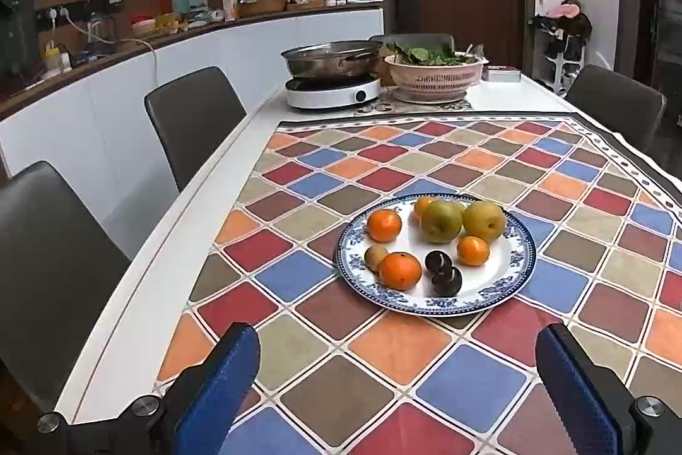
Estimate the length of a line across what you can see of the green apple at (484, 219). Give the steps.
Actual size ≈ 4.9 cm
Endpoints: (464, 211), (504, 228)
Size in the image = √((504 − 464)² + (228 − 211)²) = 43 px
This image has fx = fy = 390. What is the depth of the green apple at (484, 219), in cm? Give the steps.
Depth = focal length × actual size / size in the image = 390 × 4.9 / 43 = 44.4 cm
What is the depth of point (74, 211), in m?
0.626
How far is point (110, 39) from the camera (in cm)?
116.1
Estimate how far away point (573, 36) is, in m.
1.898
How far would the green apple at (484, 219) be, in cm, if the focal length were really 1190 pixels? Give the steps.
Depth = focal length × actual size / size in the image = 1190 × 4.9 / 43 = 135.6 cm
